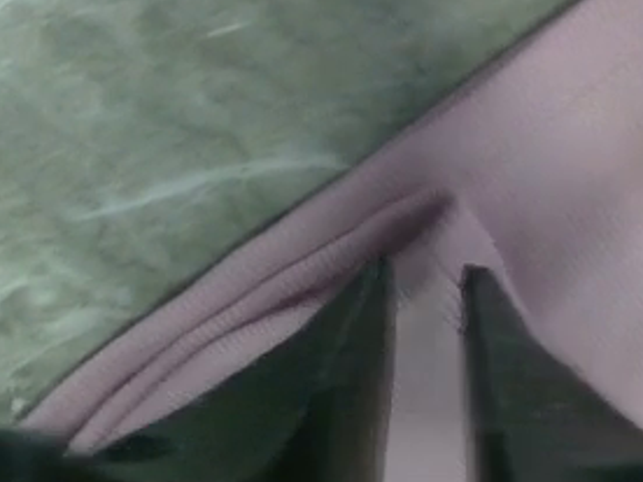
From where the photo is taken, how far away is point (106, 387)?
188 millimetres

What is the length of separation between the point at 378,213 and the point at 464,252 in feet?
0.07

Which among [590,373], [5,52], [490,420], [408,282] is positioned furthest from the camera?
[590,373]

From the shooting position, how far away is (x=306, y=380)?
0.10m

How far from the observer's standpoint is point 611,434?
0.261 ft

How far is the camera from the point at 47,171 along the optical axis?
0.16 metres

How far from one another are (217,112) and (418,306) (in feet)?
0.19

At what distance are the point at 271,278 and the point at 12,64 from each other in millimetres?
59

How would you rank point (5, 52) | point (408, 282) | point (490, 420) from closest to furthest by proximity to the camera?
point (490, 420) → point (5, 52) → point (408, 282)

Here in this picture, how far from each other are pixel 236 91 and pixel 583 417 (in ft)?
0.31

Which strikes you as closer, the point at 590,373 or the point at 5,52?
the point at 5,52

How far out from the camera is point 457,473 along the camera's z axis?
8.35 inches

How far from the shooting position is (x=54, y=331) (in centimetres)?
18.0

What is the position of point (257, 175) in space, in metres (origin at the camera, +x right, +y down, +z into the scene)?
(-0.011, -0.012, 0.167)

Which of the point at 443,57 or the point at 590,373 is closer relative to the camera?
the point at 443,57

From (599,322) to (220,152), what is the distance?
3.56 inches

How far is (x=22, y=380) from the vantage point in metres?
0.18

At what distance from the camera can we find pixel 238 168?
16.6cm

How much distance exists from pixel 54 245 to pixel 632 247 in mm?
112

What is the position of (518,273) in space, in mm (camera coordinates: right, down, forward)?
(40, 7, 184)

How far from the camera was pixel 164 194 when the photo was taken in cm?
16.7

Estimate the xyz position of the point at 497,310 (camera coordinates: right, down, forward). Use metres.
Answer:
(0.023, 0.009, 0.118)

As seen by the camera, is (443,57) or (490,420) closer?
(490,420)
